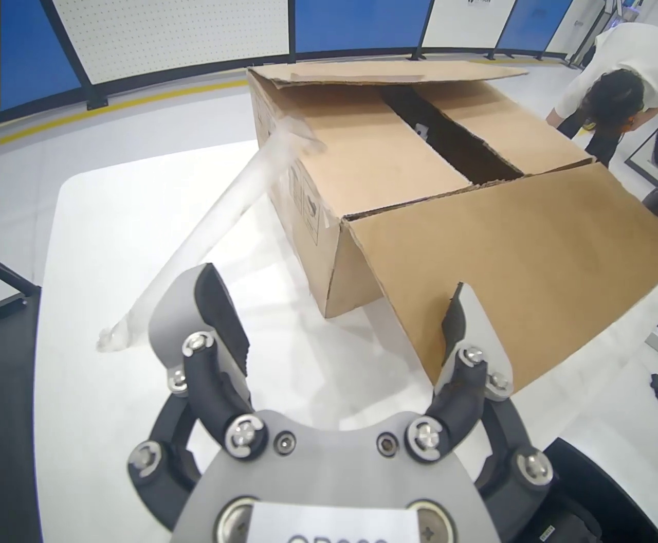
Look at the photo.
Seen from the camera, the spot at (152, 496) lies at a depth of 5.6cm.
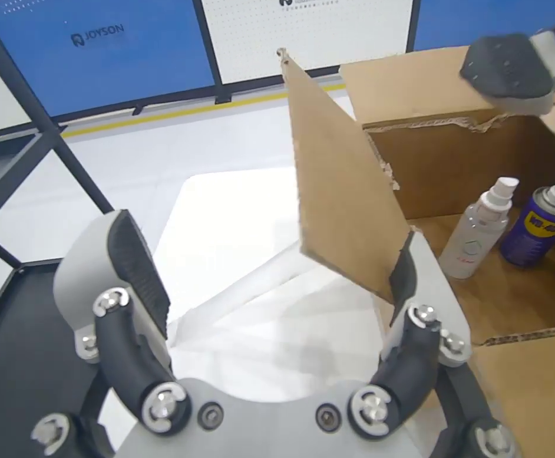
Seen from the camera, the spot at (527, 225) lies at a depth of 30.5cm.
